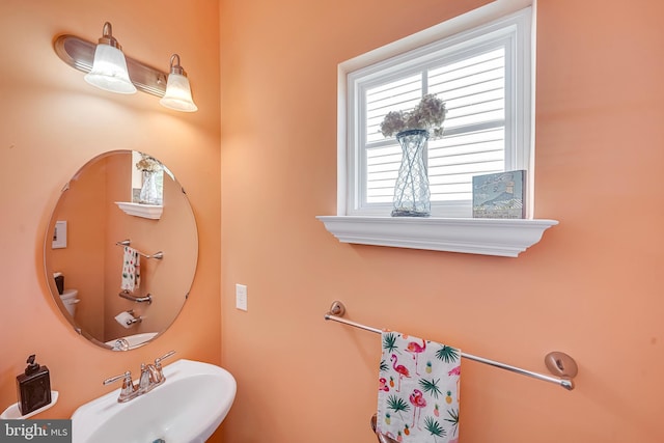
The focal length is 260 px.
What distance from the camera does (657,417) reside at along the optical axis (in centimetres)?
57

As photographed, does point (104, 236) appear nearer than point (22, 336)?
No

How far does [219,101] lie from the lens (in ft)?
4.60

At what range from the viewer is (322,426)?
1.07 metres

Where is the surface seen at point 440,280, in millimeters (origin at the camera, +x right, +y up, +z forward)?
(340, -186, 806)

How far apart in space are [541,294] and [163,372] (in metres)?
1.48

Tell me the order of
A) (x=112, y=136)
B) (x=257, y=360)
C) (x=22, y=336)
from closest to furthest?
(x=22, y=336)
(x=112, y=136)
(x=257, y=360)

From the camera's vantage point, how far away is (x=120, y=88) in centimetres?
92

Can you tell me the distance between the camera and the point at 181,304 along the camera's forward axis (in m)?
1.26

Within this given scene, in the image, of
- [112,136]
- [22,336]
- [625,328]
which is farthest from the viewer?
[112,136]

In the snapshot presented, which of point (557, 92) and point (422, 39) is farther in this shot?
point (422, 39)

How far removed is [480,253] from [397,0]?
0.87 meters

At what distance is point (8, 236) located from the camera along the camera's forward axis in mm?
813

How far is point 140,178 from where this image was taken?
3.67 ft

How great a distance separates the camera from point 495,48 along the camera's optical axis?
0.79 meters

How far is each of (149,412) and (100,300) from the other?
0.49 m

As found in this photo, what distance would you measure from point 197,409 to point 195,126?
1302 mm

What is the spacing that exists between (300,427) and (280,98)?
4.84 ft

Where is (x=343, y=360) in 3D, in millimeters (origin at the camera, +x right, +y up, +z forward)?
(47, -543, 1004)

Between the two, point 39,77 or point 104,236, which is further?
point 104,236

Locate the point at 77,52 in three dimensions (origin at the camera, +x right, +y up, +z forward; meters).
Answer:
(-0.91, 0.60, 0.92)

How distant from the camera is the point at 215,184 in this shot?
141 cm

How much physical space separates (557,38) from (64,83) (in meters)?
1.53
